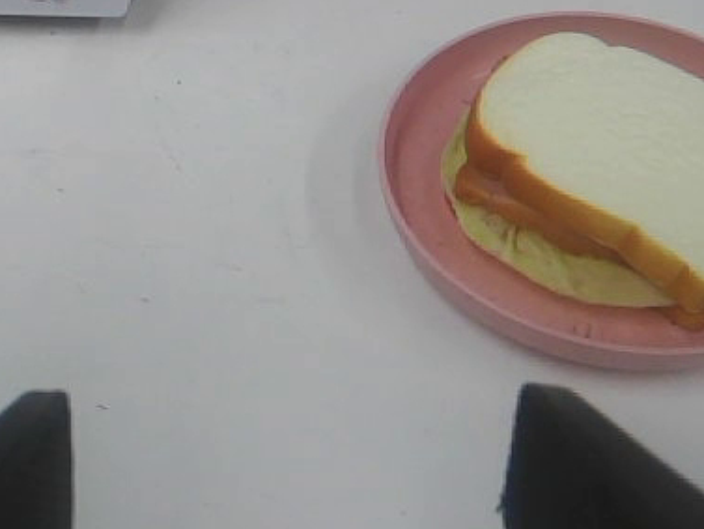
<question>Say whether the arm needs to shift left or right to align with the sandwich @ 630,165.</question>
<answer>Right.</answer>
<question>Which side would I find the plate @ 424,200 on relative to my fingers, left or right?</question>
<answer>Right.</answer>
<question>Would the hand remain short of the plate @ 424,200 following a 10 cm forward move along its axis? True or false?</question>
<answer>True.</answer>
<question>What forward distance along the gripper's axis separates the fingertips from the sandwich @ 630,165 (centimeters)?</question>
<answer>Approximately 26.8 cm.</answer>
